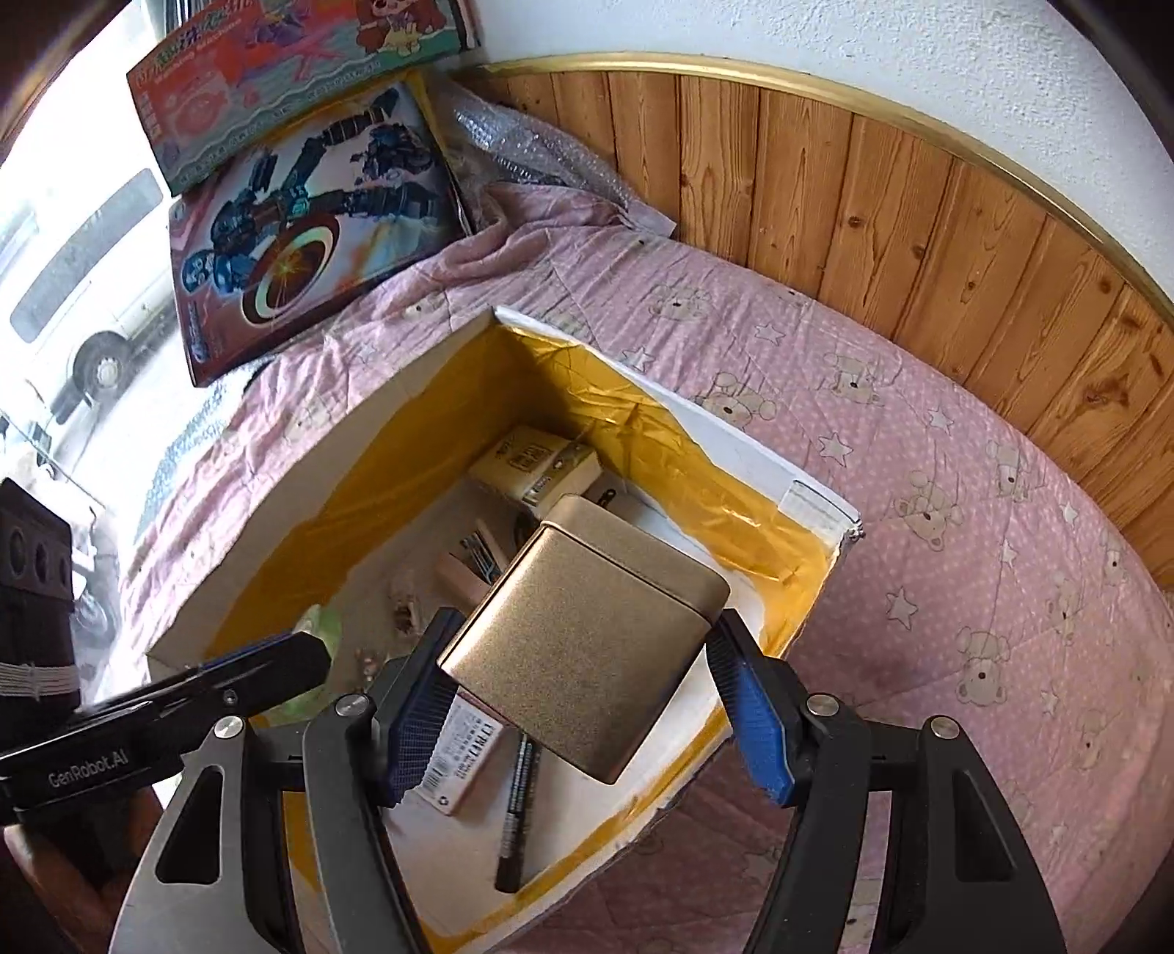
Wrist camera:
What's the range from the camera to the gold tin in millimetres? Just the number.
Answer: 87
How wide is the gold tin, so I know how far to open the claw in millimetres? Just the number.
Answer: 44
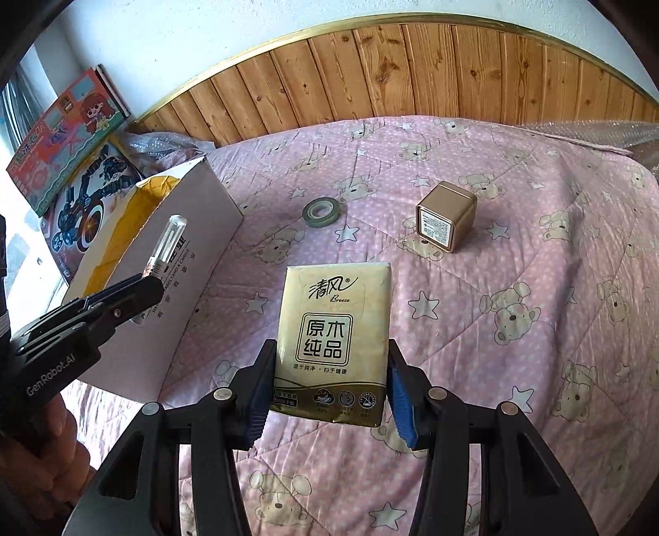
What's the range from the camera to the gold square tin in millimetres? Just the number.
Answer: 213
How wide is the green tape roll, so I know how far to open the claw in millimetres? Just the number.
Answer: 48
